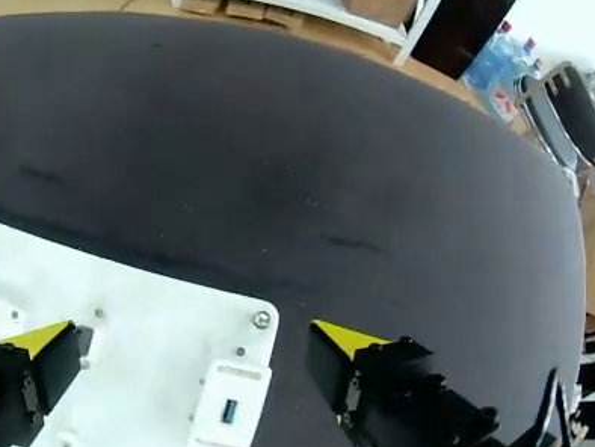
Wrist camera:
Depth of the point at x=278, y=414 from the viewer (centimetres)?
16.2 centimetres
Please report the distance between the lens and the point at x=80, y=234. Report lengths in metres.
0.158 metres
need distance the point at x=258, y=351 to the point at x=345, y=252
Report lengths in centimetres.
8.1 centimetres
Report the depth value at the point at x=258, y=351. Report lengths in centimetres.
16.0 centimetres
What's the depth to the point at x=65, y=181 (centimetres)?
16.3 centimetres
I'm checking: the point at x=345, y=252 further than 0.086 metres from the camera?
Yes
